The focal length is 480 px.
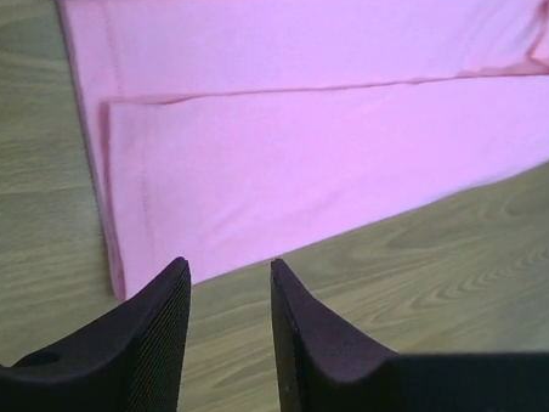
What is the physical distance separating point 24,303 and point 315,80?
0.658 ft

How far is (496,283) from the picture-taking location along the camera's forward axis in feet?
1.639

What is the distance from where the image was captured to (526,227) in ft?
1.646

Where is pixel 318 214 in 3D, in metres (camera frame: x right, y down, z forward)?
(0.029, 0.006, 0.313)

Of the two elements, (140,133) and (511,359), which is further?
(140,133)

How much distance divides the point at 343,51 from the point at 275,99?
0.057 metres

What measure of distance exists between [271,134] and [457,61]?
0.168 meters

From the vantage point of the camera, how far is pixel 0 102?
194mm

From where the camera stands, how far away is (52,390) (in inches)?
1.69

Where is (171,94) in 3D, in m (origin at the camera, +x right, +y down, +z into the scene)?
(-0.052, -0.056, 0.237)

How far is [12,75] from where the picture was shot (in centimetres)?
19.4

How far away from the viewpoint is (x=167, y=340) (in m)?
0.097

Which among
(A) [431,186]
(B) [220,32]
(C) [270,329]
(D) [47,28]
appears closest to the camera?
(D) [47,28]

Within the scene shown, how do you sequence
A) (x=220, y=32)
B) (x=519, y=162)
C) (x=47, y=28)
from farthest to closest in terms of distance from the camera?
1. (x=519, y=162)
2. (x=220, y=32)
3. (x=47, y=28)

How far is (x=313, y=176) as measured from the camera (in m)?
0.304

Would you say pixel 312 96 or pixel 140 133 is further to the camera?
pixel 312 96

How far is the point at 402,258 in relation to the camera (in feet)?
1.288

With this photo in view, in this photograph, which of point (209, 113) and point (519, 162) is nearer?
point (209, 113)

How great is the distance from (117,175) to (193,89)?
5.9 centimetres

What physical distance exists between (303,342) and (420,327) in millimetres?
391

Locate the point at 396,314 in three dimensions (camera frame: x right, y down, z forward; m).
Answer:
(0.104, 0.092, 0.411)

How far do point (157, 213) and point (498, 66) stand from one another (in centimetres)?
29.6

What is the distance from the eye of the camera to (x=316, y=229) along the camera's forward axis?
0.314 meters
